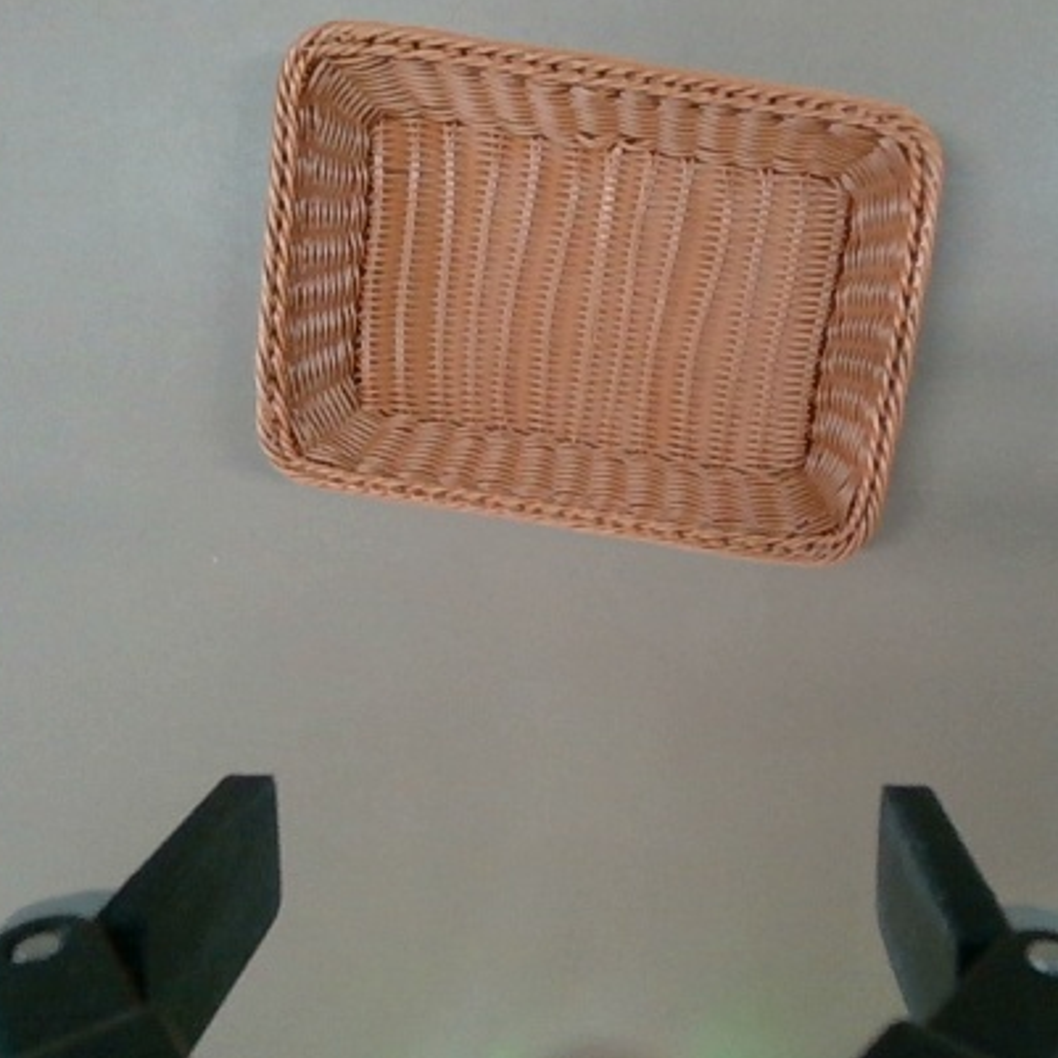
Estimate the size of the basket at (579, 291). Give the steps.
Actual span ≈ 34.4 cm
Edge pixels: (268, 241), (914, 344)
Span in pixels = √((914 − 268)² + (344 − 241)²) = 654 px
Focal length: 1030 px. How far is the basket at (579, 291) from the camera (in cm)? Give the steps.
Distance = focal length × actual span / span in pixels = 1030 × 34.4 / 654 = 54.2 cm
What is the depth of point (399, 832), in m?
0.67
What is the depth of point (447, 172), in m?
0.58
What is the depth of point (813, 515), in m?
0.58
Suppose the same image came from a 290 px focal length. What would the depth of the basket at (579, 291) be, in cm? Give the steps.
Distance = focal length × actual span / span in pixels = 290 × 34.4 / 654 = 15.3 cm
